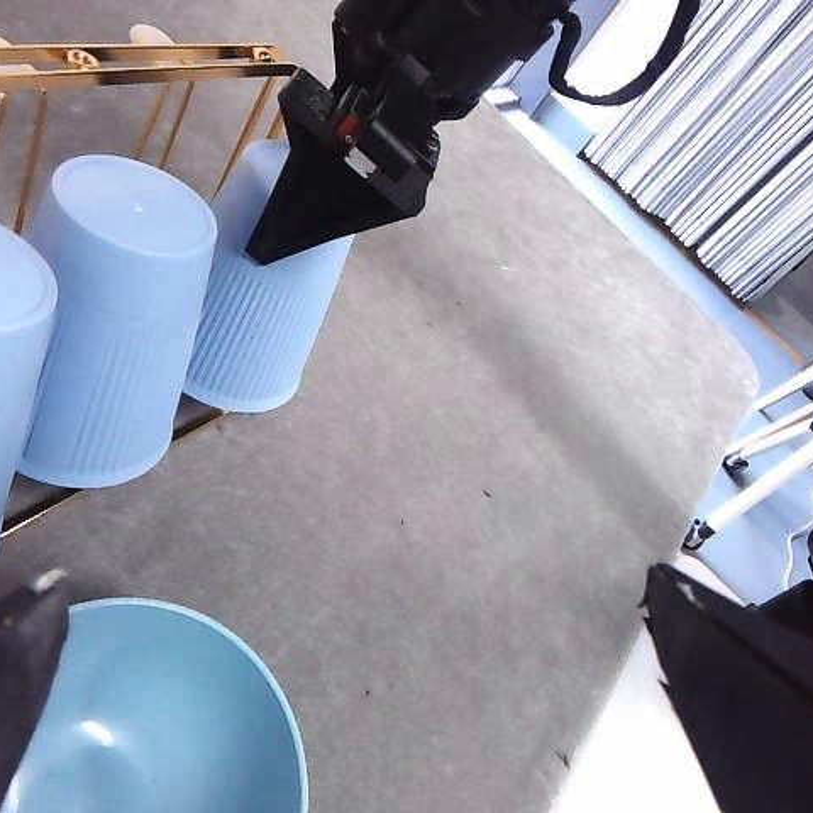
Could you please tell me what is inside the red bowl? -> The bowl is actually light blue, and it looks empty.
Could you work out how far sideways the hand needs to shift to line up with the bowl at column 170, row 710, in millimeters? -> 73 to the left
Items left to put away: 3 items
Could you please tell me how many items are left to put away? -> 3 items
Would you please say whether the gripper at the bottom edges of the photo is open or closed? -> It is open, with its two dark fingers spread wide apart.
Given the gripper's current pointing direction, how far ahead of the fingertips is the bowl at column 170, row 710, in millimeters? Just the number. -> 130
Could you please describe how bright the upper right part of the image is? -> It is very bright, with some areas washed out to white.
